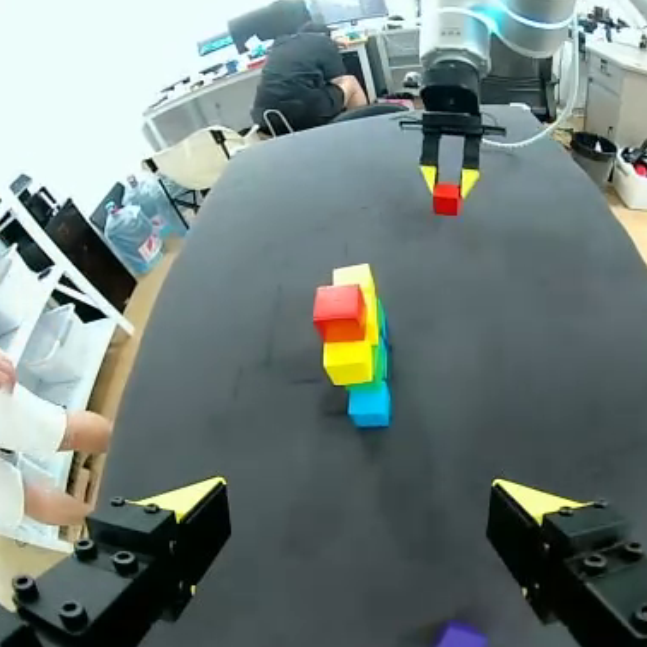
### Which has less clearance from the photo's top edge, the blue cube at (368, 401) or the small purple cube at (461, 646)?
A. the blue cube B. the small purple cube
A

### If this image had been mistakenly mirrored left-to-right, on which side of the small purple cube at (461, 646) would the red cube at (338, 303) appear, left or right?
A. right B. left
A

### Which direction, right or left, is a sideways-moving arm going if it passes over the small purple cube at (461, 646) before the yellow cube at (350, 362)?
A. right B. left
B

